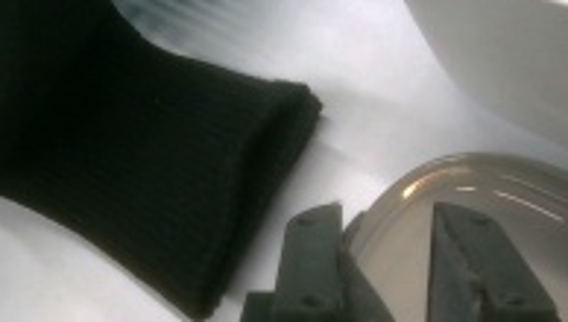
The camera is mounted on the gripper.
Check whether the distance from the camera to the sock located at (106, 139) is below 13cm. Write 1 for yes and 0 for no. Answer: 0
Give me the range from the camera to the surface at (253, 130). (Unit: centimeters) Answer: 20.0cm
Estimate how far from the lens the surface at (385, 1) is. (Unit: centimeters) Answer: 21.5cm
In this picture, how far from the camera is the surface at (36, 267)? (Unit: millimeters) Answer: 237mm
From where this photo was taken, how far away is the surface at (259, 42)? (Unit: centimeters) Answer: 23.2cm
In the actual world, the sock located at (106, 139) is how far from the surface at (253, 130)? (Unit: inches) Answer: 2.4in
